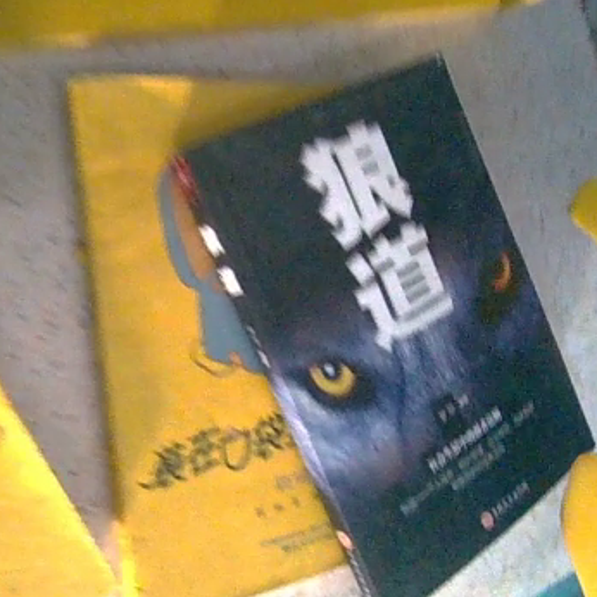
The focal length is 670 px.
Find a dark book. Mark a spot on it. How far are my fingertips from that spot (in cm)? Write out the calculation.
Where the fingertips would meet: at (228, 487), depth ≈ 9.3 cm
Dark book: at (351, 219), depth ≈ 28.7 cm
Ahead = object depth − fingertip depth = 28.7 − 9.3 = 19.4 cm
Right of the fingertips ≈ 5.5 cm
Down from the fingertips ≈ -4.3 cm
Distance = √(ahead² + right² + down²) = √(19.4² + 5.5² + (-4.3)²) = 20.6 cm
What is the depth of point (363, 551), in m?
0.265
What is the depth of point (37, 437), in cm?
24.8
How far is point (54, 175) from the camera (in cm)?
26.5
